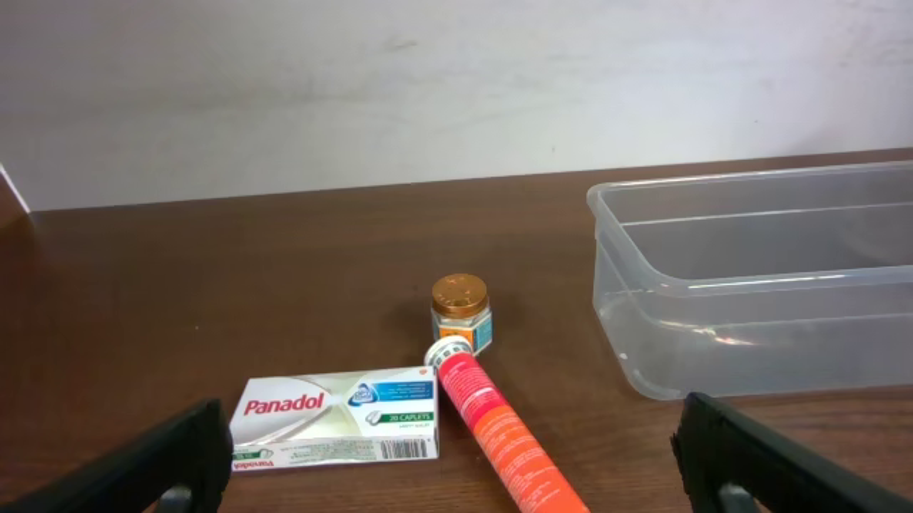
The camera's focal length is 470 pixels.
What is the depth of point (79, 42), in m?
0.528
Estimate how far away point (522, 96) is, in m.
0.574
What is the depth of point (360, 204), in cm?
57.8
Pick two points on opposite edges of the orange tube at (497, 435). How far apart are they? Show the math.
Physical span ≈ 2.6 cm
Edge pixels: (482, 447), (520, 420)
Apparent span = √((520 − 482)² + (447 − 420)²) = 47 px
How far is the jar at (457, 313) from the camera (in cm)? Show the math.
Physical span ≈ 4.2 cm
Edge pixels: (431, 313), (491, 313)
Apparent span = 491 − 431 = 60 px
Depth = focal length × physical span / apparent span = 470 × 4.2 / 60 = 32.9 cm
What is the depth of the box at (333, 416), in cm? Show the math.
Physical span ≈ 5.2 cm
Edge pixels: (331, 374), (337, 462)
Apparent span = √((337 − 331)² + (462 − 374)²) = 88 px
Depth = focal length × physical span / apparent span = 470 × 5.2 / 88 = 27.8 cm
